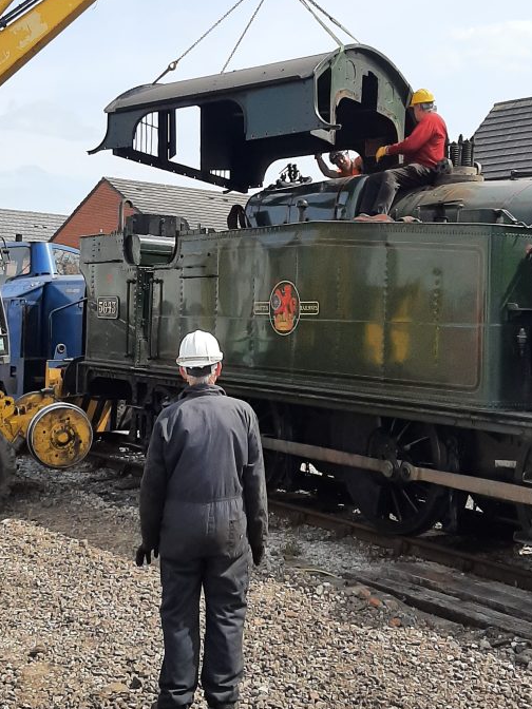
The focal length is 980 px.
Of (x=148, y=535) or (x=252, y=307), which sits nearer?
(x=148, y=535)

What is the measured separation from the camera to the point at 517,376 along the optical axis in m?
6.68

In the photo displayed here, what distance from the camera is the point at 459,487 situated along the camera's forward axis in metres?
6.71

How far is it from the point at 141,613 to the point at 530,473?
263 centimetres

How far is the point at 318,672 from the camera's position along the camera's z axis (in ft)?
16.0

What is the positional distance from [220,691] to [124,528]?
3840 mm

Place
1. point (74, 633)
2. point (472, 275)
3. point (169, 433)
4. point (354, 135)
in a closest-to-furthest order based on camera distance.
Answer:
point (169, 433), point (74, 633), point (472, 275), point (354, 135)

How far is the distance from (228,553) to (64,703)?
1.06 m

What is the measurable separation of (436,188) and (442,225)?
1270mm

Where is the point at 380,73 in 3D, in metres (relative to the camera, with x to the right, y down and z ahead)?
(1.07, -2.62, 8.99)

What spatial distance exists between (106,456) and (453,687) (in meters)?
7.14

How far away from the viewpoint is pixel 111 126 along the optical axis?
10240 mm

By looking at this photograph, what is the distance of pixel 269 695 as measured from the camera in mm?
4569

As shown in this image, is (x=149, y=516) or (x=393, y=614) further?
(x=393, y=614)

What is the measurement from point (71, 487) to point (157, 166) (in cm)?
350

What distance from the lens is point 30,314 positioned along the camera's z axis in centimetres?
1407

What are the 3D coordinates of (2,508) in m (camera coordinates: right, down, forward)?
(-2.31, 1.34, 8.61)

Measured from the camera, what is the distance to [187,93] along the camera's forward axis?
9.33 meters

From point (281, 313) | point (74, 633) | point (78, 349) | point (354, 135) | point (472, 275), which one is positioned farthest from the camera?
point (78, 349)

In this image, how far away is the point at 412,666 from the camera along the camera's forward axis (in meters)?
5.02

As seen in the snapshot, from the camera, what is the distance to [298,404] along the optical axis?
8300 millimetres

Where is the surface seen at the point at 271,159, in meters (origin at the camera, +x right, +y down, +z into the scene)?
(0.07, -2.22, 11.03)

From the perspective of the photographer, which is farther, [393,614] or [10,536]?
[10,536]
